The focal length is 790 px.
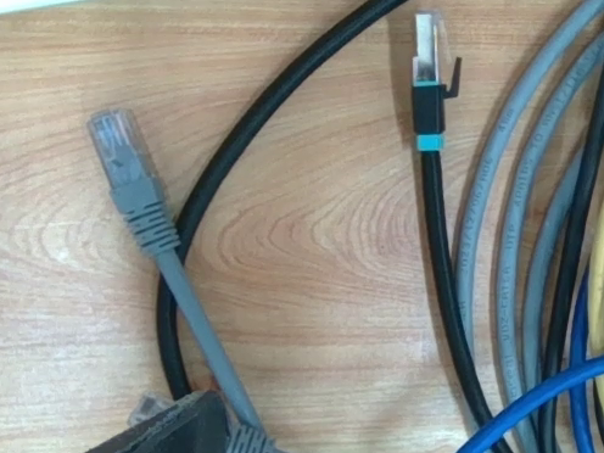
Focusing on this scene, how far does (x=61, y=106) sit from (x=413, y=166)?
110 mm

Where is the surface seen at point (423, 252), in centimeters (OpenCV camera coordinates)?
(4.2, 0.9, 27.3)

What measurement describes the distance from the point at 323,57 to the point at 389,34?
0.025 metres

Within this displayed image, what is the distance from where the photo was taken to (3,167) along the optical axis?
10.10 inches

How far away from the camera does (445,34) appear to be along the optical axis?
0.262 meters

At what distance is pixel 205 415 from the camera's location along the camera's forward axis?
0.459 ft

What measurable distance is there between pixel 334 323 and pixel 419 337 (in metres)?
0.031

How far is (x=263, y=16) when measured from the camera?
264mm

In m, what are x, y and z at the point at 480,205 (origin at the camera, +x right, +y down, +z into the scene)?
(0.061, -0.008, 0.268)

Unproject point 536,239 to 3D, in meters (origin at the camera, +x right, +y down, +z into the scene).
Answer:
(0.084, 0.004, 0.276)

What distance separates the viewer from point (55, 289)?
259 millimetres

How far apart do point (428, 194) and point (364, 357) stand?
60 mm

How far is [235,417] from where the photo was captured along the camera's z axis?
257 mm

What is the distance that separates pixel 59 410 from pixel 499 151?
166 millimetres

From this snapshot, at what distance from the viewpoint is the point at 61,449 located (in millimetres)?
261

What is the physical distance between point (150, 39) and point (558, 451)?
0.197 metres

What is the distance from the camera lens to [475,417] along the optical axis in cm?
26.7

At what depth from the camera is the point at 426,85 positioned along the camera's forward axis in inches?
10.07
